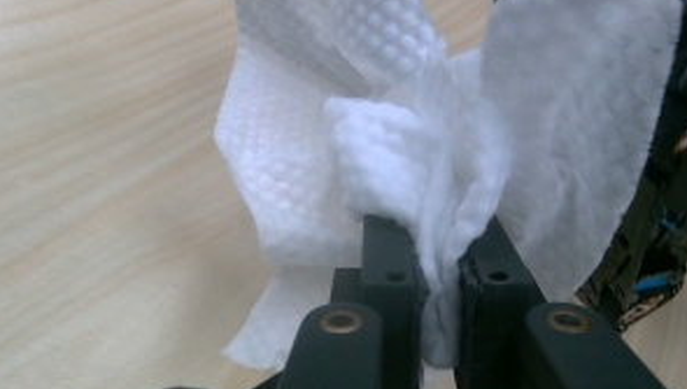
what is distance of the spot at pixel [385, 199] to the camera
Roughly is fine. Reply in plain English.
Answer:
Around 9 cm.
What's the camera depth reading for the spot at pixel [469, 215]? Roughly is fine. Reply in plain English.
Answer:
That's 9 cm.
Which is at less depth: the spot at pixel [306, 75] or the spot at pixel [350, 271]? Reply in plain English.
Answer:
The spot at pixel [350, 271] is in front.
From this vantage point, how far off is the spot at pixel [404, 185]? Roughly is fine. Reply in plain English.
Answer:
Maybe 10 cm.
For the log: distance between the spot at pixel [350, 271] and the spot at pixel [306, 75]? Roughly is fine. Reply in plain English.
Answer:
About 6 cm.
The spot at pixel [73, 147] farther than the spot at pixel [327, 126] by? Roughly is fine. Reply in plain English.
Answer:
Just about 6 cm.
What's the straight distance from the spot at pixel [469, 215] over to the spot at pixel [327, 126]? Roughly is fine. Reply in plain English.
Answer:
Approximately 4 cm.
